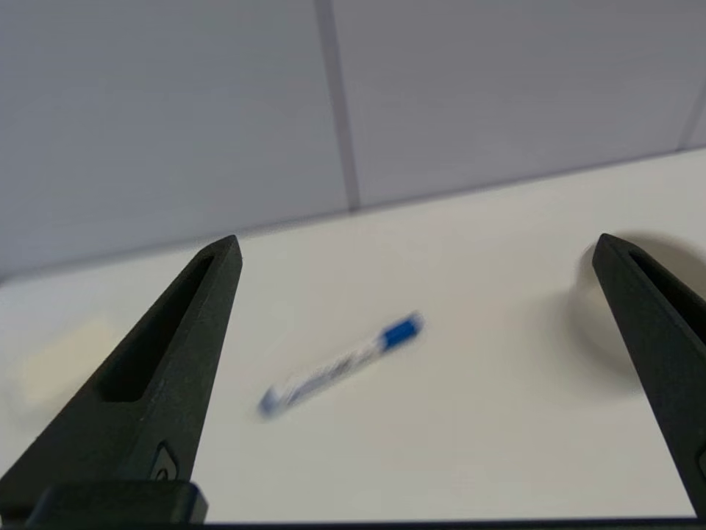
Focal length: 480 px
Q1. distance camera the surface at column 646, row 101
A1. 0.499 metres

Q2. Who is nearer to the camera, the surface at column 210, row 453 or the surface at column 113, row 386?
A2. the surface at column 113, row 386

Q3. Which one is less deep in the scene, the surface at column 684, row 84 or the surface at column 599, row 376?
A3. the surface at column 599, row 376

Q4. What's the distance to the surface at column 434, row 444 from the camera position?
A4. 0.346 metres

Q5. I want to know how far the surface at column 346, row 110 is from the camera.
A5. 0.462 metres

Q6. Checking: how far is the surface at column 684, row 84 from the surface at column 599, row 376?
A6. 0.353 metres

